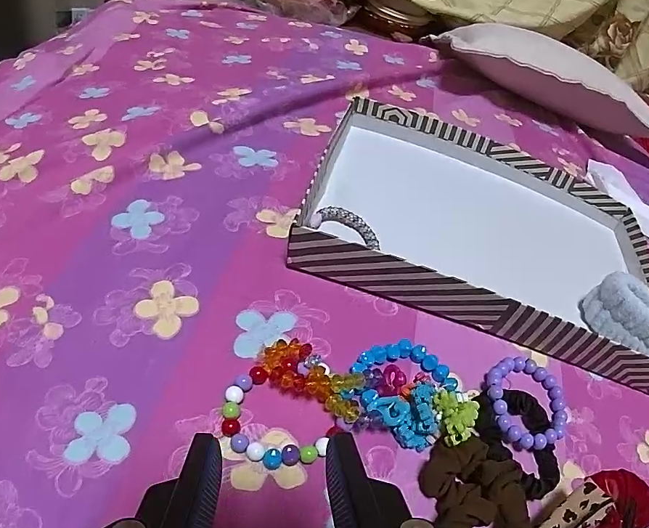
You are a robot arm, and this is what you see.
Does the gap between the lens and pixel (403, 248) exceed 210 mm?
(a) No
(b) Yes
b
What's the z-distance of pixel (323, 445) from the camera?
(a) 212 mm
(b) 97 mm
(c) 143 mm
a
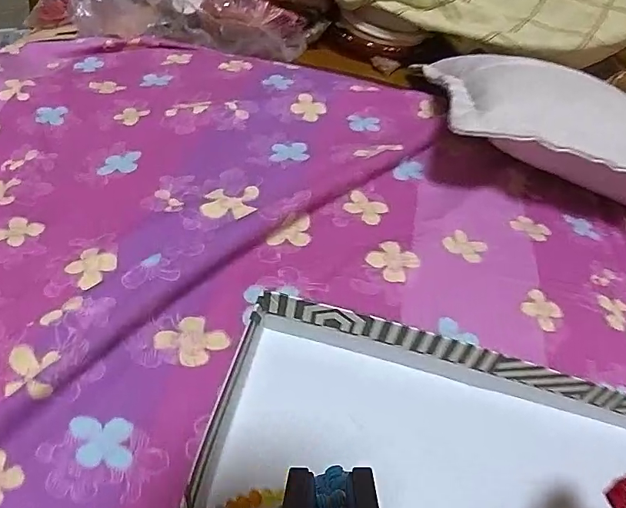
Does the gap between the lens and pixel (234, 436) exceed 100 mm?
(a) No
(b) Yes
b
What's the z-distance of pixel (327, 364) from the camera?
(a) 283 mm
(b) 777 mm
(c) 469 mm
a
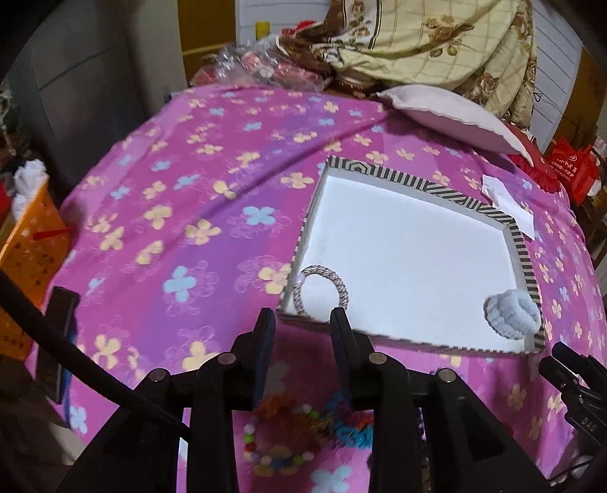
Does the gap between the lens and pixel (352, 182) exceed 100 mm?
(a) Yes
(b) No
a
What's the z-distance of pixel (411, 132) from the camera?
(a) 289 mm
(b) 455 mm
(c) 717 mm
b
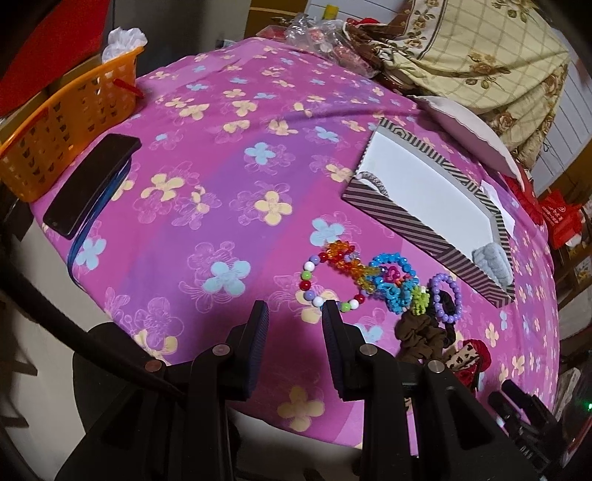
Does the gap between the lens and pixel (323, 278) exceed 400 mm?
(a) Yes
(b) No
b
What's the z-distance of pixel (393, 67) from the camera?
(a) 232 mm
(b) 1023 mm
(c) 381 mm
(d) 624 mm
d
